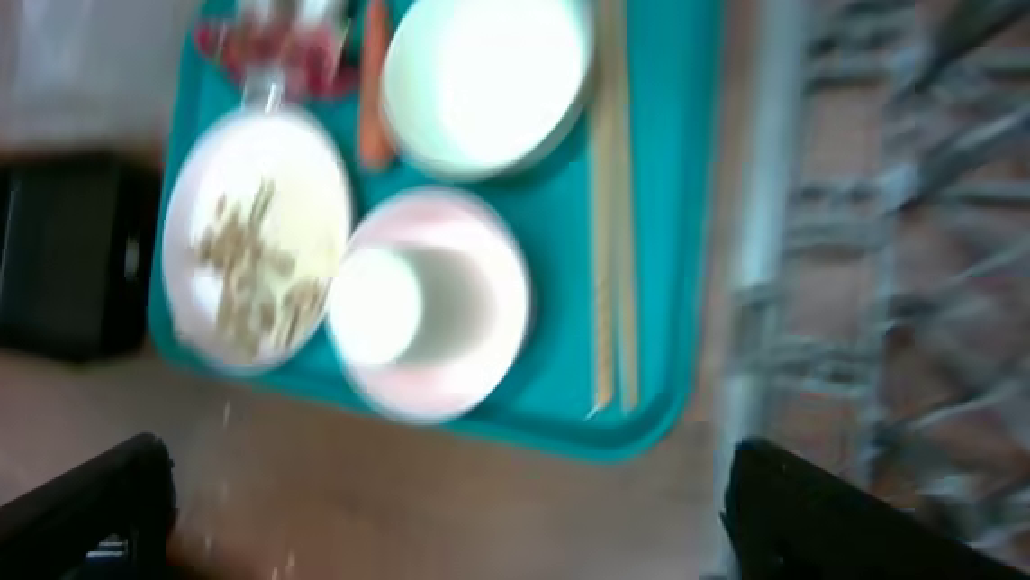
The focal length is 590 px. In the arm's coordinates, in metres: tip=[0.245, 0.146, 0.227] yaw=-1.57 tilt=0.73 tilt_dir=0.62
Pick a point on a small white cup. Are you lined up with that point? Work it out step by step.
Small white cup: pixel (404, 307)
Spot straight below the gripper: (658, 379)
Offset right in the picture ≈ -0.098 m
Offset up in the picture ≈ 0.035 m
Picture right, in the arm's axes = (cos(yaw), sin(yaw)) = (cos(-1.57), sin(-1.57)) = (0.001, -1.000)
Picture up, in the arm's axes = (-sin(yaw), cos(yaw)) = (1.000, 0.001)
Move = offset right · picture right + offset up · picture up = -0.098 · (0.001, -1.000) + 0.035 · (1.000, 0.001) = (0.035, 0.098) m
New position = tip + move = (0.245, 0.146) + (0.035, 0.098) = (0.280, 0.244) m
Distance to move = √(0.035² + 0.098²) = 0.104 m
Lined up (within 0.02 m)? 0.104 ≥ 0.02, so no
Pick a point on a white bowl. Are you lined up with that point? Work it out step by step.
White bowl: pixel (492, 45)
Spot straight below the gripper: (658, 379)
Offset right in the picture ≈ -0.072 m
Offset up in the picture ≈ 0.179 m
Picture right, in the arm's axes = (cos(yaw), sin(yaw)) = (cos(-1.57), sin(-1.57)) = (0.001, -1.000)
Picture up, in the arm's axes = (-sin(yaw), cos(yaw)) = (1.000, 0.001)
Move = offset right · picture right + offset up · picture up = -0.072 · (0.001, -1.000) + 0.179 · (1.000, 0.001) = (0.179, 0.072) m
New position = tip + move = (0.245, 0.146) + (0.179, 0.072) = (0.424, 0.218) m
Distance to move = √(0.179² + 0.072²) = 0.193 m
Lined up (within 0.02 m)? 0.193 ≥ 0.02, so no
